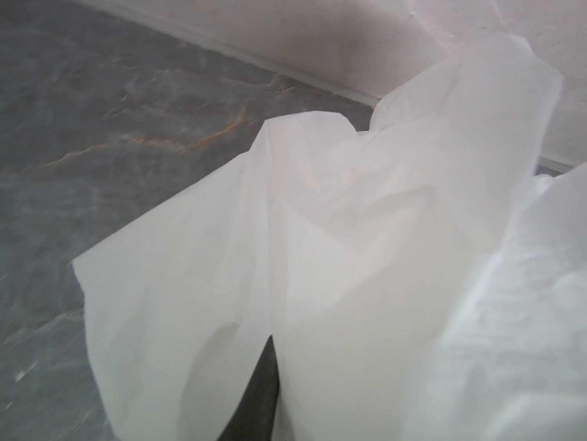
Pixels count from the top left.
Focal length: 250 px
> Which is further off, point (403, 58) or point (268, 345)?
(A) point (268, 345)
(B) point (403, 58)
(B)
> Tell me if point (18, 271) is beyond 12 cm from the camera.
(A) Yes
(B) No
(A)
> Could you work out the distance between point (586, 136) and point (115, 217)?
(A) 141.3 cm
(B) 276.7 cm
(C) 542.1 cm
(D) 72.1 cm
(D)
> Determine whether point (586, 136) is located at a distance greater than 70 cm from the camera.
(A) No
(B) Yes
(A)
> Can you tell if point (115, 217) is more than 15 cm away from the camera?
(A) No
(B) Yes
(B)
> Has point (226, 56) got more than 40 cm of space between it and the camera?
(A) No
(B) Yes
(A)
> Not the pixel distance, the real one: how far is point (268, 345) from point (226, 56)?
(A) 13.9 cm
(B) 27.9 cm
(B)
